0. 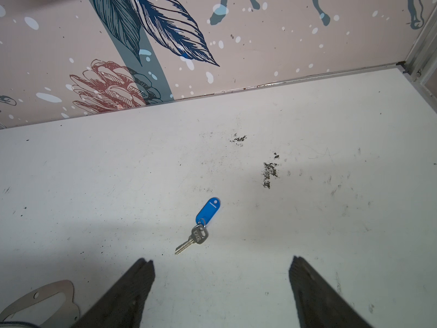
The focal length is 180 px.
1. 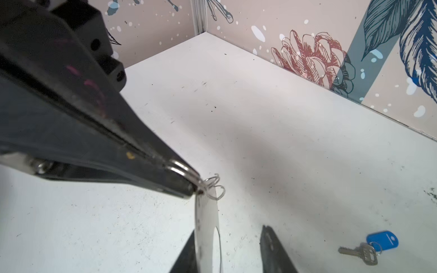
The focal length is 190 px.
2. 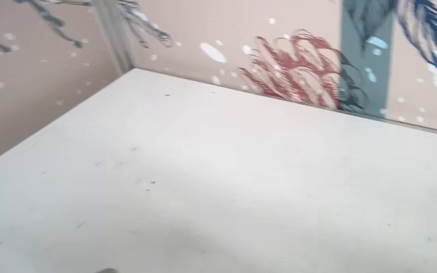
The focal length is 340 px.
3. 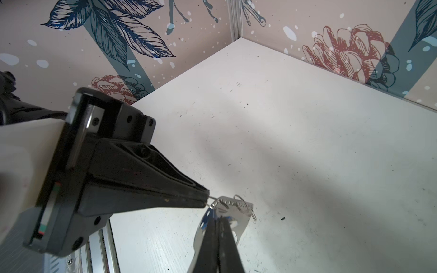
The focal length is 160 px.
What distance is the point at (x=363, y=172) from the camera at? 31.6 centimeters.
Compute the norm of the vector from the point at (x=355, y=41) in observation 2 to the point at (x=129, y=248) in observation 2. 44.0 centimeters.
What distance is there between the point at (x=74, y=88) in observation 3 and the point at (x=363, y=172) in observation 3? 83.0 centimeters.
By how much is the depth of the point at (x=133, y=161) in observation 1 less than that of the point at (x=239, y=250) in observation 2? 33.4 centimeters.
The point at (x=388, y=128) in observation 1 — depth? 40.8 centimeters.
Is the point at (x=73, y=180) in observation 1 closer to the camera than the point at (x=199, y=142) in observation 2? Yes.
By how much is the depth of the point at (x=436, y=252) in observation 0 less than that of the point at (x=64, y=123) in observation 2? 51.8 centimeters.
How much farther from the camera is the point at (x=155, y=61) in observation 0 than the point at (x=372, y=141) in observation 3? 10.0 centimeters.
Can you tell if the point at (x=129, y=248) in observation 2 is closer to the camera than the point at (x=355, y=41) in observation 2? Yes.
